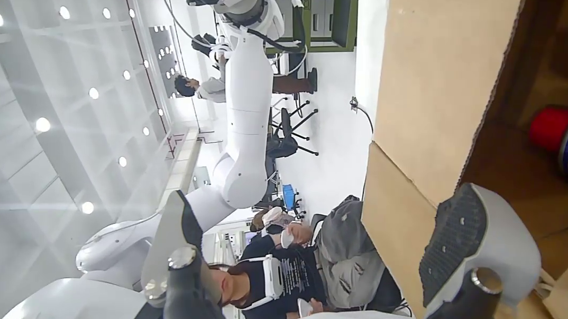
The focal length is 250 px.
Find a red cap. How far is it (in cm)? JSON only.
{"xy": [549, 128], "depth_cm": 18.5}
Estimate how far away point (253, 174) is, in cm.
51.8
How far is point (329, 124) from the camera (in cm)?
274.4
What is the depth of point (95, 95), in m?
4.25
